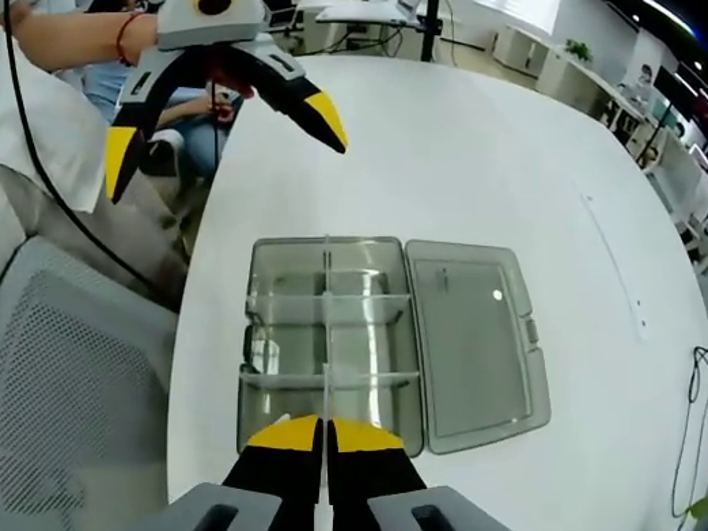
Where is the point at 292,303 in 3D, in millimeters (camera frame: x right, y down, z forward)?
(-42, 26, 195)

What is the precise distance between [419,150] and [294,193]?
186 mm

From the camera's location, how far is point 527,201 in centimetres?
33.9

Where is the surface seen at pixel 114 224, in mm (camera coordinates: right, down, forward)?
(-220, -44, 198)

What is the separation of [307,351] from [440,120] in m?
0.419

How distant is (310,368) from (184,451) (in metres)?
0.130

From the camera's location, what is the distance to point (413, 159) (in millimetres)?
356

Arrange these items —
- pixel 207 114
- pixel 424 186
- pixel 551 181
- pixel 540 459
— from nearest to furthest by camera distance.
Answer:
1. pixel 540 459
2. pixel 424 186
3. pixel 551 181
4. pixel 207 114

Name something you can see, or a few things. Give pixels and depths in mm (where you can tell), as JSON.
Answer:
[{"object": "thin clear divider", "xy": [328, 315]}, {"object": "grey mesh chair", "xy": [59, 405]}, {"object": "tray", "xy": [296, 345], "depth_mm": 221}]

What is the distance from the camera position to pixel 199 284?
24.4 cm

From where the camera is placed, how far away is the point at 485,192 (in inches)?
13.27

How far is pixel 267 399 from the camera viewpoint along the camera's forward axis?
0.639 feet

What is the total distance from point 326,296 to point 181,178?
90.7 centimetres

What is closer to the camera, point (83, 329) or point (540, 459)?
point (83, 329)

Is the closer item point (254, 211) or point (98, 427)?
point (98, 427)

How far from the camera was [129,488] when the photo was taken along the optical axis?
0.400 ft

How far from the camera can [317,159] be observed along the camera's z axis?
0.343 m

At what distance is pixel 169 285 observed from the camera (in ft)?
0.959
